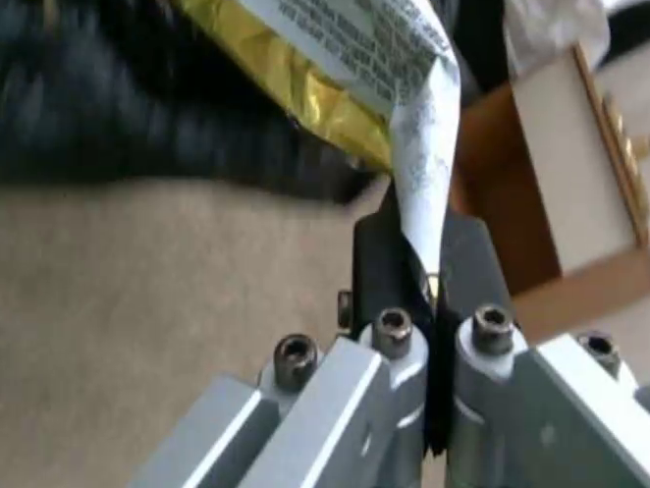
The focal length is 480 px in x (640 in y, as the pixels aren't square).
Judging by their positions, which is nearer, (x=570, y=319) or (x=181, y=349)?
(x=181, y=349)

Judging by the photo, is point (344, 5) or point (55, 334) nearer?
point (344, 5)

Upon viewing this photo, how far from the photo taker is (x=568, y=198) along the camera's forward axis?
3.169ft

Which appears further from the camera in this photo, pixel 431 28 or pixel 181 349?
pixel 181 349

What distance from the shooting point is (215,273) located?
553mm

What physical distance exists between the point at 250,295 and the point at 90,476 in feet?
0.773

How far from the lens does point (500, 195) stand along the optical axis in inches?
52.76

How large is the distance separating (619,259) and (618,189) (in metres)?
0.105

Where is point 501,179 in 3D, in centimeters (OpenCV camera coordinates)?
(51.3, -14.2, 134.3)

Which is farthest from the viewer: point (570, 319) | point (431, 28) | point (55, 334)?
point (570, 319)

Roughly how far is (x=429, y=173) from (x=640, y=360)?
1255 mm

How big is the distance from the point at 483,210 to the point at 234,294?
0.969m

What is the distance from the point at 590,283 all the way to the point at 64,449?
0.974m

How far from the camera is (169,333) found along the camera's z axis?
48.5 centimetres

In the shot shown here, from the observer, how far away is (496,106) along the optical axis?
3.691ft

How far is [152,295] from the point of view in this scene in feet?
1.575

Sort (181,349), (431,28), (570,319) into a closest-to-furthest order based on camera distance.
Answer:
(431,28), (181,349), (570,319)

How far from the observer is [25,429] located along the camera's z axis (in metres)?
0.366

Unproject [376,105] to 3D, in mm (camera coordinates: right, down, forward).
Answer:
(15, -30, 136)

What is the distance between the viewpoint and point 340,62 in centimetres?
13.8

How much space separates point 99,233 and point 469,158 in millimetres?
1022

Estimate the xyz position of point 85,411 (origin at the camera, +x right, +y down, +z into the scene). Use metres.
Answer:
(-0.189, 0.099, 0.401)

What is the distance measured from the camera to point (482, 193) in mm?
1370
